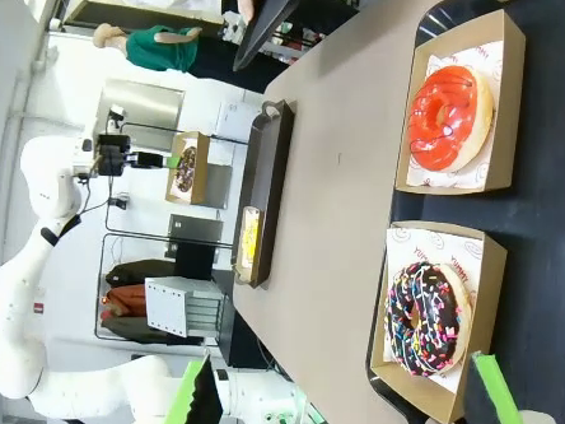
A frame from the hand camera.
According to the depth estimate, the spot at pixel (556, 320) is 25.7 cm from the camera.
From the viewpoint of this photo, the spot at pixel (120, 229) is 444.8 cm away.
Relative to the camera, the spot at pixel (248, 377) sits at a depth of 106.4 cm.
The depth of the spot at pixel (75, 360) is 422.3 cm.
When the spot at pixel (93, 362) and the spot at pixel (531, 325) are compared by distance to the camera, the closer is the spot at pixel (531, 325).
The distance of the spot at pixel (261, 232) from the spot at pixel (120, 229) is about 388.4 cm.
